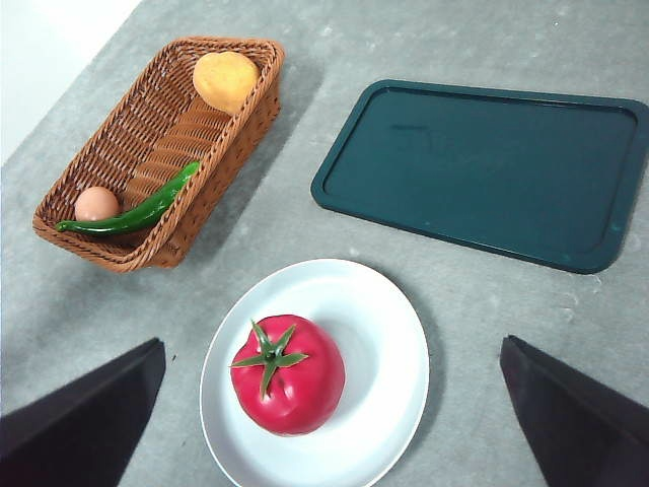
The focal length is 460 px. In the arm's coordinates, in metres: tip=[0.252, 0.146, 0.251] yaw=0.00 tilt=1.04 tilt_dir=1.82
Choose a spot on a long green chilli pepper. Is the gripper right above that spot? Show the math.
Long green chilli pepper: pixel (137, 214)
Spot straight below the gripper: (467, 479)
Gap right in the picture ≈ -0.274 m
Gap up in the picture ≈ 0.240 m
Picture right, in the arm's axes = (cos(yaw), sin(yaw)) = (cos(0.00), sin(0.00)) = (1.000, 0.000)
Picture up, in the arm's axes = (-sin(yaw), cos(yaw)) = (0.000, 1.000)
Move = gap right × picture right + gap up × picture up = -0.274 × (1.000, 0.000) + 0.240 × (0.000, 1.000) = (-0.274, 0.240) m
New position = tip + move = (0.252, 0.146) + (-0.274, 0.240) = (-0.022, 0.386) m
Length of the move = √((-0.274)² + 0.240²) = 0.364 m
Lined up (within 0.02 m)? 0.364 ≥ 0.02, so no
